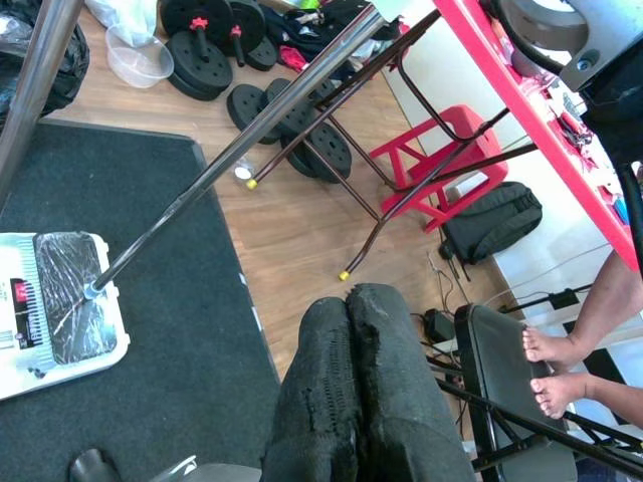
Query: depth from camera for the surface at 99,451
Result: Maybe 64.6 centimetres.
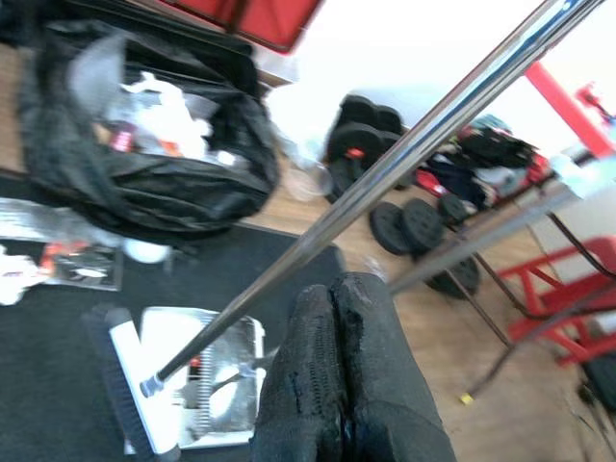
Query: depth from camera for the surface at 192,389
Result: Maybe 71.8 centimetres.
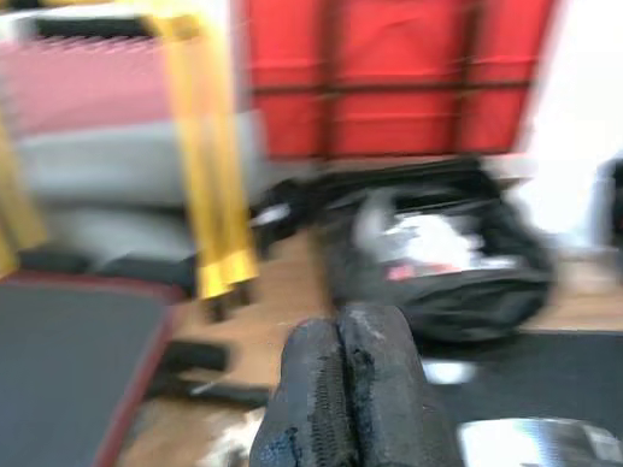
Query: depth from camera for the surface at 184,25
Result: Maybe 96.5 centimetres.
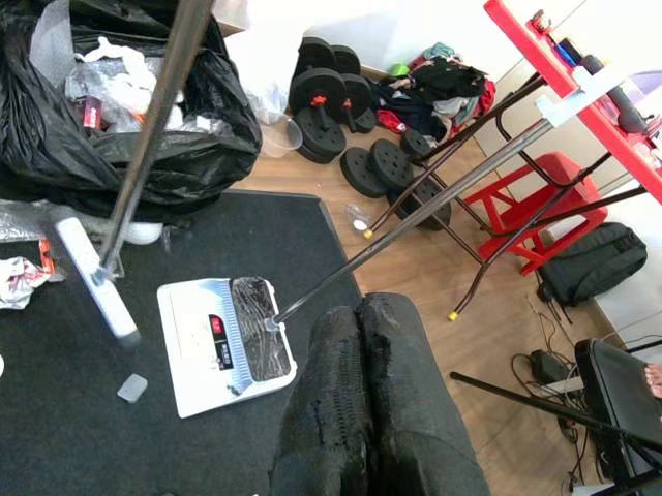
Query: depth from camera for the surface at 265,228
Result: Maybe 105.1 centimetres.
